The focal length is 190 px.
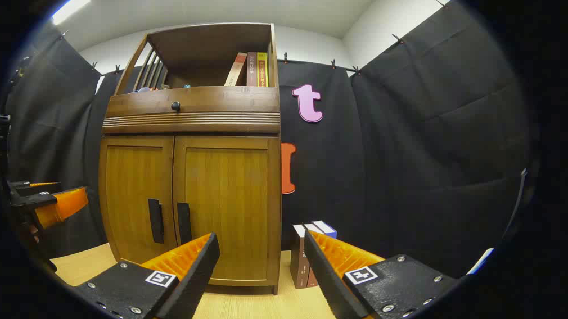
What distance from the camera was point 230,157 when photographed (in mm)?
448

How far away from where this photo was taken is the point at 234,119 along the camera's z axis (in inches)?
17.91

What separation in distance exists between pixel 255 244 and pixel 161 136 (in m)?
0.432

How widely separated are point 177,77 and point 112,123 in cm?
62.8

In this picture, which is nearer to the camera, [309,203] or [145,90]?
[145,90]

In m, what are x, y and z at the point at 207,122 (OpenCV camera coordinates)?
(-0.204, -0.113, 0.438)

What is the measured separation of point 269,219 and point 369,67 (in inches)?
54.87

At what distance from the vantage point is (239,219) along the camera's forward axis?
1.428 ft

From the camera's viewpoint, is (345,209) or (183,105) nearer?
(183,105)

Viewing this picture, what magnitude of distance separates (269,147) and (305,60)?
112.2 centimetres

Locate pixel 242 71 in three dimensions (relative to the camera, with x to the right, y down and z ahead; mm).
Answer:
(-165, -420, 655)

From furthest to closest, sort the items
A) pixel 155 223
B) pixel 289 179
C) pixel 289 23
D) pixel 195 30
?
pixel 289 23 > pixel 289 179 > pixel 195 30 > pixel 155 223

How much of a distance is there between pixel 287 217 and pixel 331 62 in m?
1.321

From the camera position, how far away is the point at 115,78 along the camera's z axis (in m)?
0.801

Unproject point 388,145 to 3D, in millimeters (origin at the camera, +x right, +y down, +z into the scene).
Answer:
(652, -84, 970)

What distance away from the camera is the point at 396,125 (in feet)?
3.048

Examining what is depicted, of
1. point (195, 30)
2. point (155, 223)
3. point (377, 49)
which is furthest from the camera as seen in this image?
point (377, 49)

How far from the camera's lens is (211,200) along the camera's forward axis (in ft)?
1.401

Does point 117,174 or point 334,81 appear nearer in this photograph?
point 117,174

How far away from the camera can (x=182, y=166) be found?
419mm

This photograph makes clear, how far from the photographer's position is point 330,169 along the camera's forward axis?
40.73 inches

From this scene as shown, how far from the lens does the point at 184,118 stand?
1.394 ft

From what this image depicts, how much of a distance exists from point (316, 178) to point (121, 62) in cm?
198.7
